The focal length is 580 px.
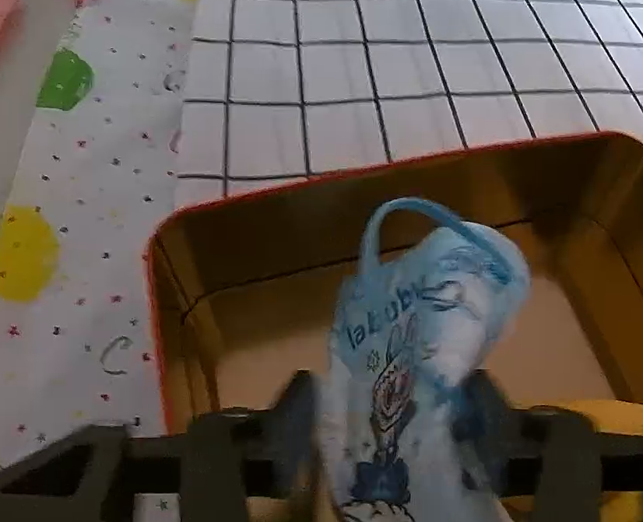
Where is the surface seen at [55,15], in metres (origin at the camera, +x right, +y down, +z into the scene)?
(-0.190, -0.167, 0.351)

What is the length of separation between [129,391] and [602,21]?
35.8 centimetres

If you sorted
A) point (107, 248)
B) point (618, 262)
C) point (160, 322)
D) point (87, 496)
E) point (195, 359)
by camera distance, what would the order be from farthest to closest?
1. point (107, 248)
2. point (618, 262)
3. point (195, 359)
4. point (160, 322)
5. point (87, 496)

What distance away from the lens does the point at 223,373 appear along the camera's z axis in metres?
0.218

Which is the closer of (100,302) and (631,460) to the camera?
(631,460)

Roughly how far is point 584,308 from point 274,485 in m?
0.182

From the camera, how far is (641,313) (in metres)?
0.210

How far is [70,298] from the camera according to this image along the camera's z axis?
23.7 cm

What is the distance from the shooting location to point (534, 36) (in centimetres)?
32.4

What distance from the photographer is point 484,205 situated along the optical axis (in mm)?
217

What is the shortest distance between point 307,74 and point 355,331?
19.1 centimetres

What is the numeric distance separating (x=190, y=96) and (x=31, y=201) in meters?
0.097

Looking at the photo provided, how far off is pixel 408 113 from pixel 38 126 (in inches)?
7.96

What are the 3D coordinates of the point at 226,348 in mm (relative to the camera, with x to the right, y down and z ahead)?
(-37, 34, 222)

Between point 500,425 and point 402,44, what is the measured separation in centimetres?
26.9

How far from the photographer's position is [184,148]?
0.889 feet

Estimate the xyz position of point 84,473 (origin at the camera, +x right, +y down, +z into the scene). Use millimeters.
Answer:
(-39, 34, 85)

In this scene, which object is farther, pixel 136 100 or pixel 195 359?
pixel 136 100

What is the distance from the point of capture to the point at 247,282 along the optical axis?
219 mm

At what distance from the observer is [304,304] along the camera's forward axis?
229 mm

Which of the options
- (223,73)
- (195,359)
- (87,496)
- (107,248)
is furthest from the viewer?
(223,73)

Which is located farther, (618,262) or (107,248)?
(107,248)

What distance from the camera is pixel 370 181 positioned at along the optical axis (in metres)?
0.190
